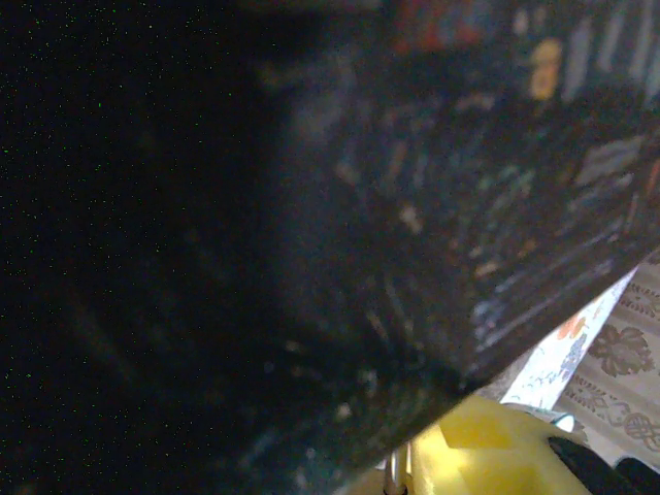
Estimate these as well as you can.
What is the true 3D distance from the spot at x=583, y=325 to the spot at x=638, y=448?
187 mm

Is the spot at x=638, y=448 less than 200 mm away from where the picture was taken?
No

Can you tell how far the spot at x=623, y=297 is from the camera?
521 mm

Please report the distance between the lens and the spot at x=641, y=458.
467 mm

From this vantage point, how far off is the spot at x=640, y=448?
470 mm

